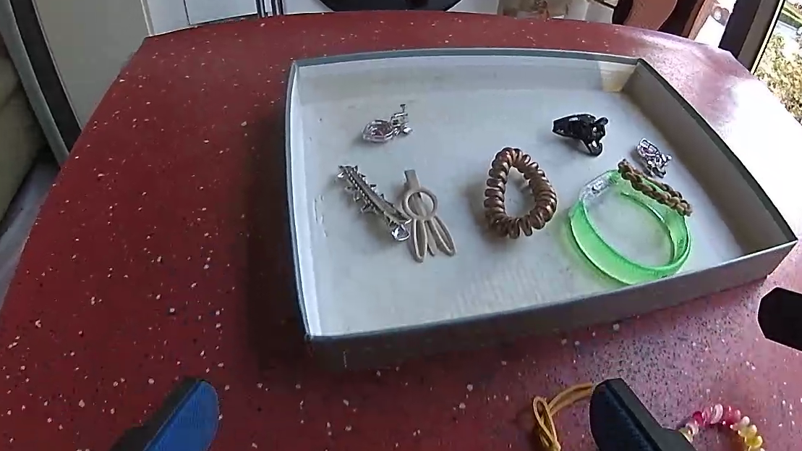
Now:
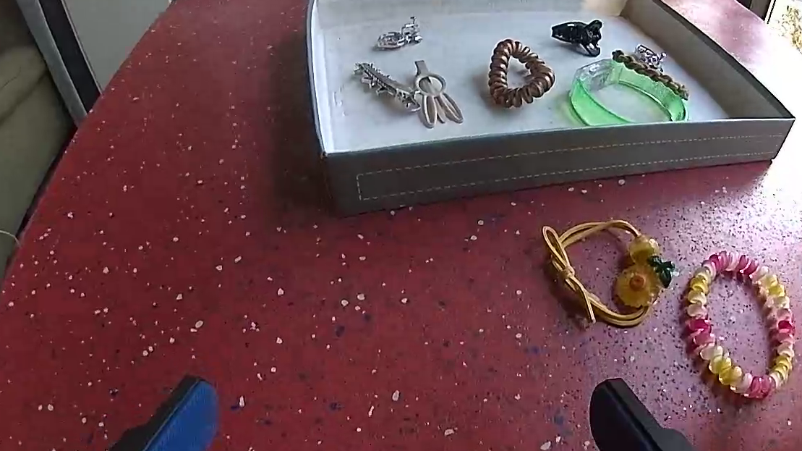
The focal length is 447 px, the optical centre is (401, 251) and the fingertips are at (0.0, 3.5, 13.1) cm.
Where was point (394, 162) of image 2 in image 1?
[381, 341]
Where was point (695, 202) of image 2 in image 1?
[686, 343]
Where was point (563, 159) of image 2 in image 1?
[561, 321]
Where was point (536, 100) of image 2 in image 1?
[535, 231]
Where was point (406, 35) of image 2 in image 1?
[394, 126]
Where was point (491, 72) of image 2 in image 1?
[488, 191]
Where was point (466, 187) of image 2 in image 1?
[456, 351]
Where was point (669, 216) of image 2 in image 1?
[659, 366]
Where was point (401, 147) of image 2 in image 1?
[389, 330]
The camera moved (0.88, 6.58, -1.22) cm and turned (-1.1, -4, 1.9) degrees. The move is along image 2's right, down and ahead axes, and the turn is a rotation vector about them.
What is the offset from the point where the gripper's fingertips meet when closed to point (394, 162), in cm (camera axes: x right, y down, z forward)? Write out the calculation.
Same point in image 1: (381, 341)
Lens distortion: small
Corrected for the turn = (381, 341) rotated by (1.1, 4, -1.9) degrees = (415, 332)
Parallax in y = 332 - 162 = 170 px
Pixels from centre = 332 - 251 = 81 px
Depth = (focal length * move down - pixels from centre * move ahead) / parallax = (447 * 6.58 - 81 * (-1.22)) / 170 = (2941.26 - (-98.82)) / 170 = 3040.08 / 170 = 17.9 cm
Right of the camera = (x - centre x) * depth / focal length = (394 - 401) * 17.9 / 447 = -0.3 cm
Down from the camera = (y - centre y) * depth / focal length = (162 - 251) * 17.9 / 447 = -3.6 cm
From the fingertips = (right, down, depth) - fingertips = (-0.3, -3.6, 17.9) - (0.0, 3.5, 13.1) = (-0.3, -7.1, 4.8) cm
Between the fingers? no
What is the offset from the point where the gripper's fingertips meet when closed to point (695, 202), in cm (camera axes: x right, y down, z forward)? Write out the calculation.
Same point in image 1: (686, 343)
Lens distortion: too large to triangulate
Depth: about 19.8 cm
Right of the camera: about 15.5 cm
Down from the camera: about -2.6 cm
From the fingertips = (right, down, depth) - fingertips = (15.5, -2.6, 19.8) - (0.0, 3.5, 13.1) = (15.5, -6.1, 6.7) cm
Between the fingers? no
